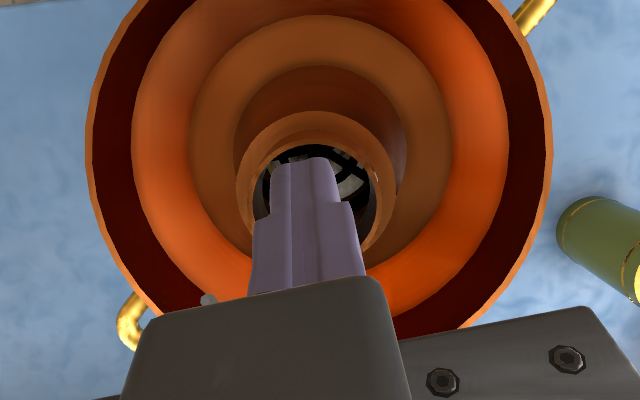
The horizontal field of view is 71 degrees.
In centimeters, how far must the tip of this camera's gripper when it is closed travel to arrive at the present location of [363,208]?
17.9

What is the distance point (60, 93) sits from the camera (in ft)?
1.172

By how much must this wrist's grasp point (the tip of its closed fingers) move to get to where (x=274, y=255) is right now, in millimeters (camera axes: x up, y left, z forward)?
(-16, 7, -47)

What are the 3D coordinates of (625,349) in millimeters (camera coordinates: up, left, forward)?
(-135, -275, 405)

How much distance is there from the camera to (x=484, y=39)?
228mm

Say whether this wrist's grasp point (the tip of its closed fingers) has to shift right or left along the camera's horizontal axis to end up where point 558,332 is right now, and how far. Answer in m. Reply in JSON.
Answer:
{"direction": "right", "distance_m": 0.040}

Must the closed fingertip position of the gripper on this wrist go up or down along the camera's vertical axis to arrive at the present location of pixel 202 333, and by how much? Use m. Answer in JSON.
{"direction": "down", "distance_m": 0.018}

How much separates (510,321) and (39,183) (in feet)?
1.327

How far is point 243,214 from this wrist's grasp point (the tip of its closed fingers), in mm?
37

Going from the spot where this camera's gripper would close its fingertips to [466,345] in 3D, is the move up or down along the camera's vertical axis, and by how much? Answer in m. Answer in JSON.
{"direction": "down", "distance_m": 0.025}

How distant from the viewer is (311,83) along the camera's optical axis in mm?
221

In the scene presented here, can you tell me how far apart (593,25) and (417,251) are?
226 millimetres

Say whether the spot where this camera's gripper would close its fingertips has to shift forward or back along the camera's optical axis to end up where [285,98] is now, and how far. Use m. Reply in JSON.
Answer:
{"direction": "forward", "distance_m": 0.046}

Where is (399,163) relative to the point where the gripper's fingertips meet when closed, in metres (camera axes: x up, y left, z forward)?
(0.015, -0.042, 0.056)

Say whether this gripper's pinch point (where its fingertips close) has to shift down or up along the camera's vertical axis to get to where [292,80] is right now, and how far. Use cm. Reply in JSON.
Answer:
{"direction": "up", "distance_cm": 6.1}

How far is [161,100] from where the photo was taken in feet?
0.843

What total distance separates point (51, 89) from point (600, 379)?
40.4 cm

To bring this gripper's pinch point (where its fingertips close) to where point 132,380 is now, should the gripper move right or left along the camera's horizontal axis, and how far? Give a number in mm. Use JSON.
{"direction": "left", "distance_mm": 17}

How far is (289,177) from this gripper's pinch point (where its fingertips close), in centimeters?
1.9

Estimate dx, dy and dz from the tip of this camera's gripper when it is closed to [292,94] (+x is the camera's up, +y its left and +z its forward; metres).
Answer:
(0.046, 0.009, 0.049)
